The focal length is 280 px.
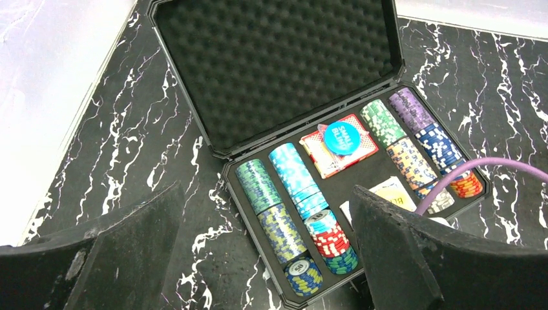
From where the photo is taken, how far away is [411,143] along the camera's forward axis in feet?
1.28

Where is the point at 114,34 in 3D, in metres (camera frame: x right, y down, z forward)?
(-0.294, -0.234, 0.524)

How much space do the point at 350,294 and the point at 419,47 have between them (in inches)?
18.16

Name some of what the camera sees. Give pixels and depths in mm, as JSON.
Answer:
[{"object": "red card deck", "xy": [320, 152], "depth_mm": 386}, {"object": "blue button", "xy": [342, 137], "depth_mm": 380}, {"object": "yellow button", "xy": [395, 194], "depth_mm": 359}]

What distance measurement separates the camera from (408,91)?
1.374ft

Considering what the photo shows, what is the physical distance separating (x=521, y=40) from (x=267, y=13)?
0.53 metres

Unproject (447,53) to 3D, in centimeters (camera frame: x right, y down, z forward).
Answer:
(34.1, -19.8, 52.8)

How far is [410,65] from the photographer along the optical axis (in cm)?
51.7

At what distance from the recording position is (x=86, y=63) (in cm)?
48.7

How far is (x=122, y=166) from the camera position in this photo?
1.439 ft

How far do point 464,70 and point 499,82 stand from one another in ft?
0.21

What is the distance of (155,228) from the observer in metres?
0.11

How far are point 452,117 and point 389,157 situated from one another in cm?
18.3

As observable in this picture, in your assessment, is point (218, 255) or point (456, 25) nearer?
point (218, 255)

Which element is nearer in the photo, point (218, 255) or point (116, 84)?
point (218, 255)

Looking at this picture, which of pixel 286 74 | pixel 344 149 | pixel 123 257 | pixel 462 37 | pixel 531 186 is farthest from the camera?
pixel 462 37

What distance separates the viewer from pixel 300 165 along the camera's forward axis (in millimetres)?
376

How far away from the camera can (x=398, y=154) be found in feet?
1.27
